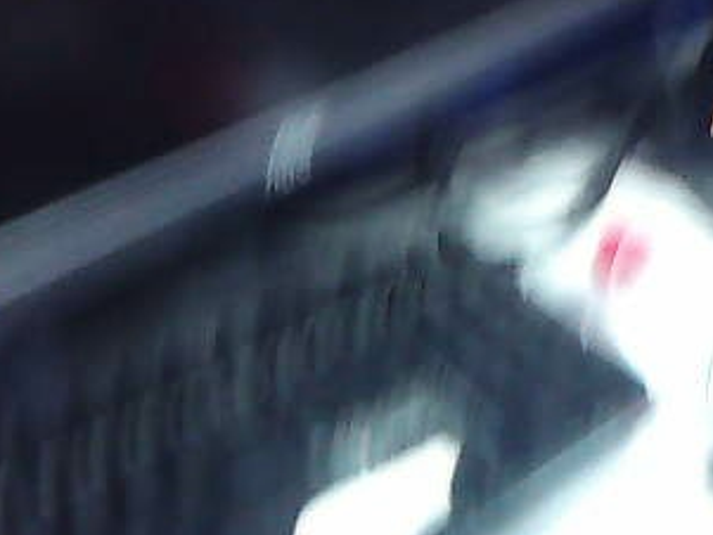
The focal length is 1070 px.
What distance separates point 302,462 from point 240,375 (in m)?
0.051

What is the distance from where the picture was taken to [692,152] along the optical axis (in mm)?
671

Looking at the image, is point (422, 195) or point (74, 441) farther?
point (422, 195)

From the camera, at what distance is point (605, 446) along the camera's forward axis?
436mm

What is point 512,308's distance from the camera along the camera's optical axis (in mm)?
473

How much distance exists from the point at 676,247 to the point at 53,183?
38.2cm

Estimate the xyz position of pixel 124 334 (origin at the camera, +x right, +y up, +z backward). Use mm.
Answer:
(-102, -30, -502)

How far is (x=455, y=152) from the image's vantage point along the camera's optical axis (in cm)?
67.7

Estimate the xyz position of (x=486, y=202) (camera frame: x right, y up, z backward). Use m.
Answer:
(0.077, 0.039, -0.634)

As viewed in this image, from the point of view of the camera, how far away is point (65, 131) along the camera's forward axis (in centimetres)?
32.8

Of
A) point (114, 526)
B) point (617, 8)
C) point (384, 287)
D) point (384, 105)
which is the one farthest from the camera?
point (617, 8)

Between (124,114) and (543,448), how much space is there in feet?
0.655

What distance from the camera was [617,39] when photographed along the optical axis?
30.09 inches

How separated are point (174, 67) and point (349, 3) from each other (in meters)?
0.078

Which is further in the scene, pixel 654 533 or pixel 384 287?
pixel 384 287

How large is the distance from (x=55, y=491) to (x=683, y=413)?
27.3 cm

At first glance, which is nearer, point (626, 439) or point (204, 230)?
point (626, 439)

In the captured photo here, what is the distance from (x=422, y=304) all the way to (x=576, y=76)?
0.341 metres

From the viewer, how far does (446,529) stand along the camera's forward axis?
39.9cm

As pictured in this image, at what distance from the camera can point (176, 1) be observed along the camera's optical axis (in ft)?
1.114

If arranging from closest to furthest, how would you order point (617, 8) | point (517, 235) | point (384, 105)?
point (384, 105)
point (617, 8)
point (517, 235)

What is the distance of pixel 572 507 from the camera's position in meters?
0.444

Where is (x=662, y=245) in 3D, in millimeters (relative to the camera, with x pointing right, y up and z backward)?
(176, 13, -604)
